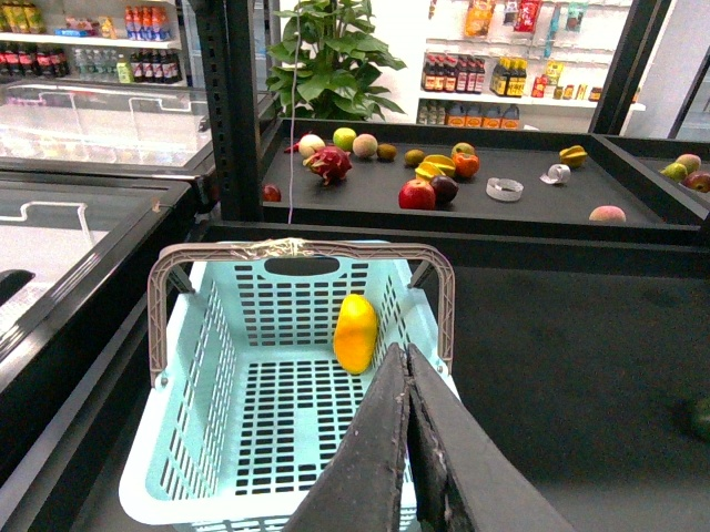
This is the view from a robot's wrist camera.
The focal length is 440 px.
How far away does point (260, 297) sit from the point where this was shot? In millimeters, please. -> Depth: 680 millimeters.
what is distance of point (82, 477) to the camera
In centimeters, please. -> It's roughly 48.3 centimeters from the lens.
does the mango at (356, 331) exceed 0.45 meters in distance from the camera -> yes
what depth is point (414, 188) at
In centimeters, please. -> I'd say 119.8 centimeters.
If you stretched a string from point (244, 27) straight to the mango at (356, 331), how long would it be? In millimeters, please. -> Somewhere around 556 millimeters.
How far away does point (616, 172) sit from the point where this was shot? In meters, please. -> 1.535 meters.
